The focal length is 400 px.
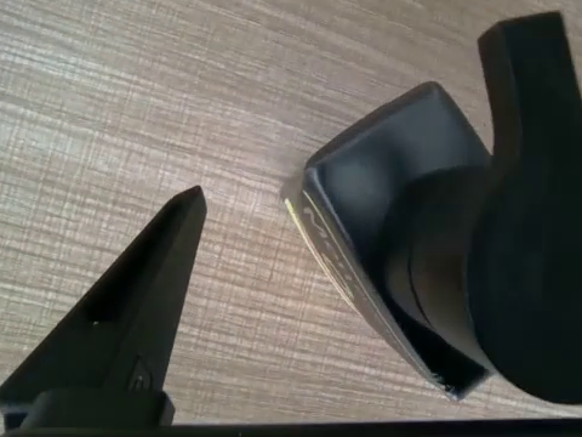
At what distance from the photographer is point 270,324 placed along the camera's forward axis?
0.174m

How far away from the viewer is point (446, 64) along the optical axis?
7.11 inches

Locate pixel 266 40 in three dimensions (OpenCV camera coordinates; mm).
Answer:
(-10, -77, 173)

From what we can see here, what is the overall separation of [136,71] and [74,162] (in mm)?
44

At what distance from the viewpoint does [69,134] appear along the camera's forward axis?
6.51 inches

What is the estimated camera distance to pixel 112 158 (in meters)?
0.167

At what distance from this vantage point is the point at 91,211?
0.546ft

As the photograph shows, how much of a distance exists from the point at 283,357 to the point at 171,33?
146 mm

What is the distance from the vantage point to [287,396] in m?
0.175

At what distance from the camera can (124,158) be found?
16.8cm

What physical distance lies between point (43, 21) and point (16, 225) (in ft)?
0.266

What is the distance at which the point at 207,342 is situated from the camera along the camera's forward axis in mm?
171

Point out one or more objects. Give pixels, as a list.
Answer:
- dark box [364,193]

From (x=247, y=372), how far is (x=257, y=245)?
55 millimetres

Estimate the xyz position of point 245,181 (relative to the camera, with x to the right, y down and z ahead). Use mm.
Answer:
(-19, -16, 172)
